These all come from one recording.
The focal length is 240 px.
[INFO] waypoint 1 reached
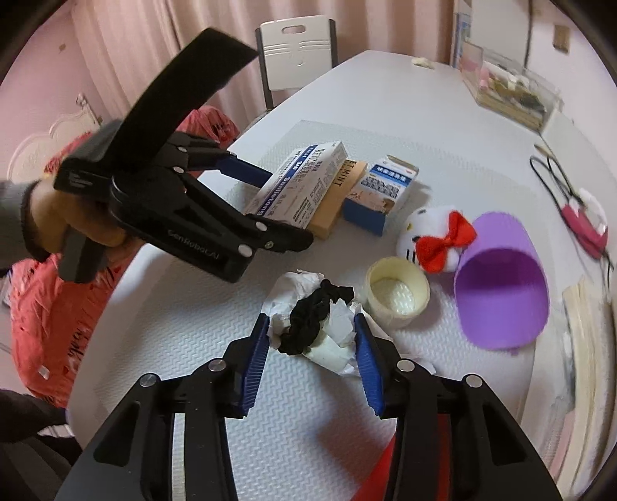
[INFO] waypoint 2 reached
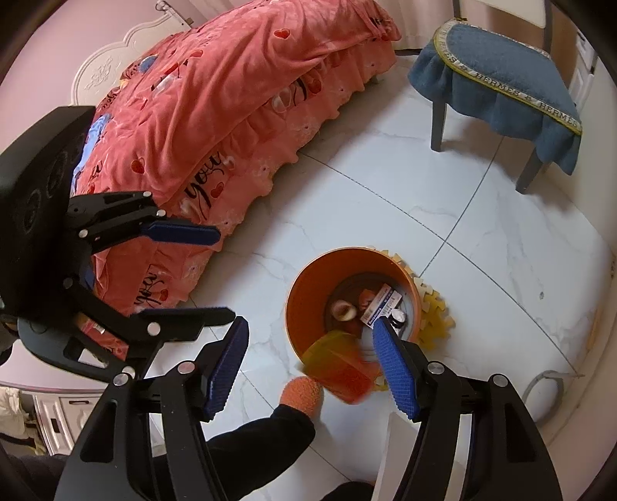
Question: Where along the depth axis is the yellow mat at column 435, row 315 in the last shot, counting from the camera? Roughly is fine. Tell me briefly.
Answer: About 551 mm.

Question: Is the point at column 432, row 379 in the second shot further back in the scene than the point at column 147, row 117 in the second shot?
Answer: No.

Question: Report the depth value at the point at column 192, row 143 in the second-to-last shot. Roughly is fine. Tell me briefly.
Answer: I'd say 171 mm.

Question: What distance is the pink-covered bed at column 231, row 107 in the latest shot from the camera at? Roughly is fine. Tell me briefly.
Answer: 499 mm from the camera.

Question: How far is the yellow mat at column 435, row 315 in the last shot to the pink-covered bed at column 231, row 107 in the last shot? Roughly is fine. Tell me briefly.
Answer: That's roughly 760 mm.

